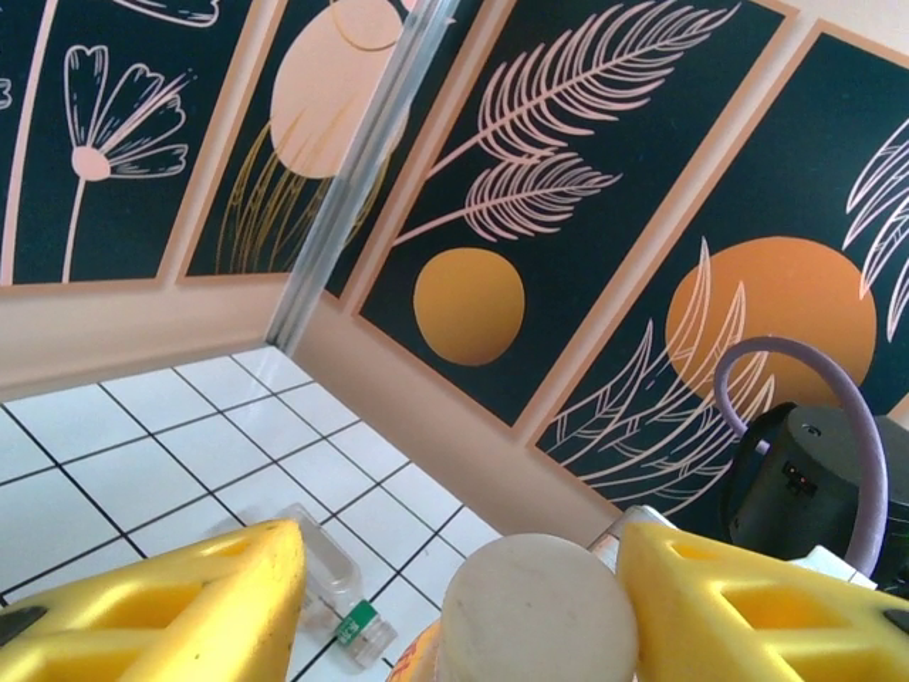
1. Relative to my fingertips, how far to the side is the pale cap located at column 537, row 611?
Probably 11 millimetres right.
